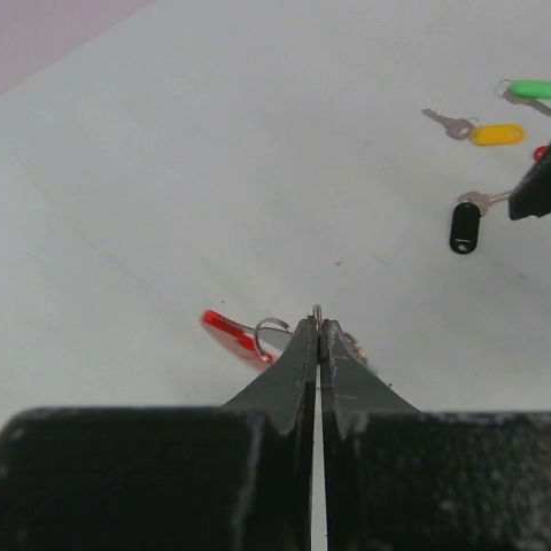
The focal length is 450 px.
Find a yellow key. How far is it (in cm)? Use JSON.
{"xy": [493, 134], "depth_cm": 41.1}
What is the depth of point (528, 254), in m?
0.358
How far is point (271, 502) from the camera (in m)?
0.049
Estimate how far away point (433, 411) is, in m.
0.310
